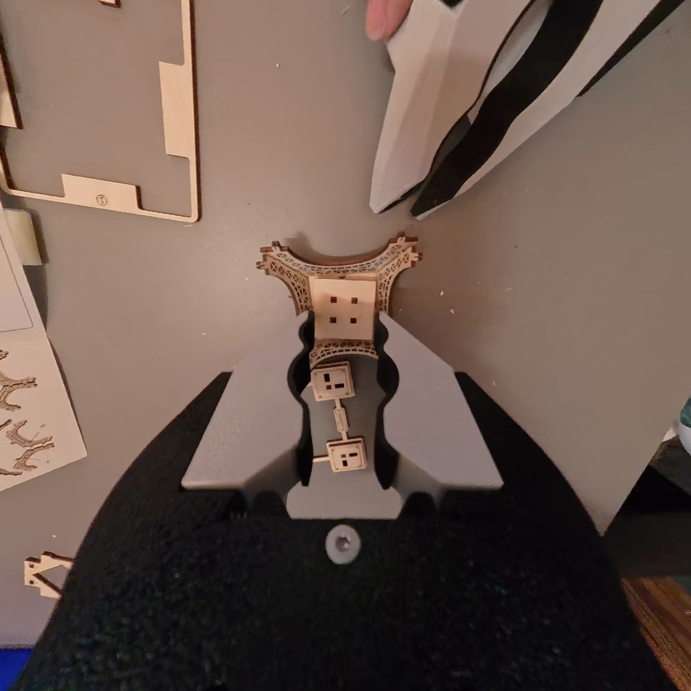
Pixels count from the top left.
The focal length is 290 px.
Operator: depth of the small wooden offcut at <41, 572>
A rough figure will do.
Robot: Roughly 24 cm.
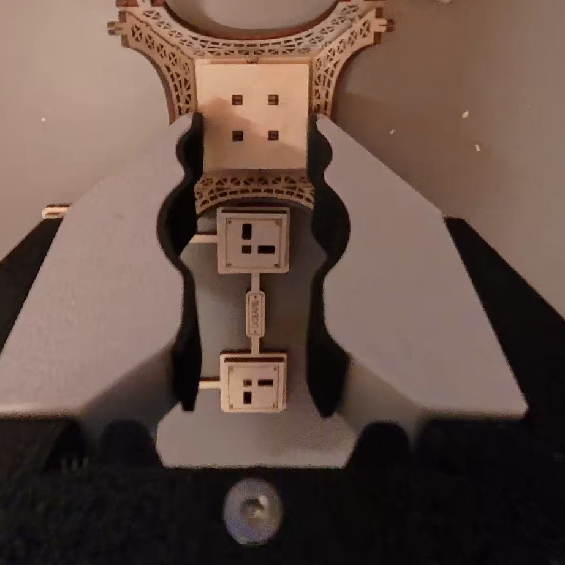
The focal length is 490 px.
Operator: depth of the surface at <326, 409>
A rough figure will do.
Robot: Roughly 9 cm.
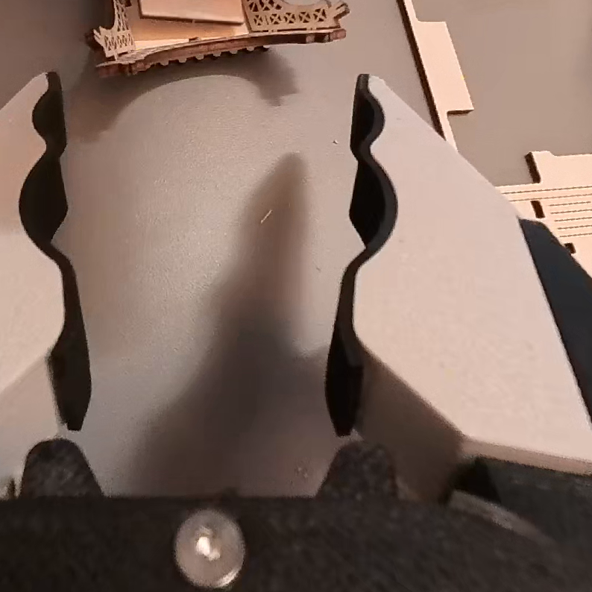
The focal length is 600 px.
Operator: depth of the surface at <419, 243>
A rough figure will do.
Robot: Roughly 9 cm.
